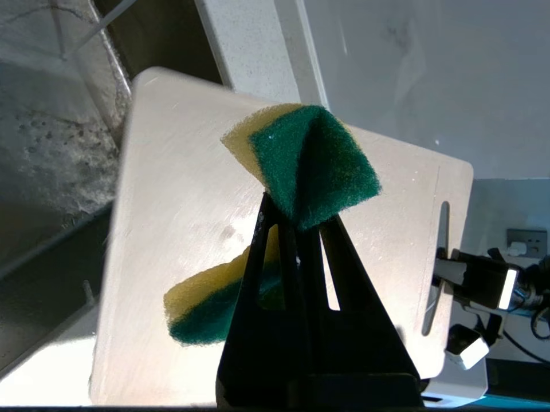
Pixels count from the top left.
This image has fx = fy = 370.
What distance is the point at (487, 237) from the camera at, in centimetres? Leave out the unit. 103.9
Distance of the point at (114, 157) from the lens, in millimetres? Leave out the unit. 617
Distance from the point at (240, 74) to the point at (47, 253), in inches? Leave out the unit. 14.9
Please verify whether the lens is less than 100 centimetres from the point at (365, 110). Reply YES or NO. YES
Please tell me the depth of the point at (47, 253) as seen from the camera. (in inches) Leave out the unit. 20.5
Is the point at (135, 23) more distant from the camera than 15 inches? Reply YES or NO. YES
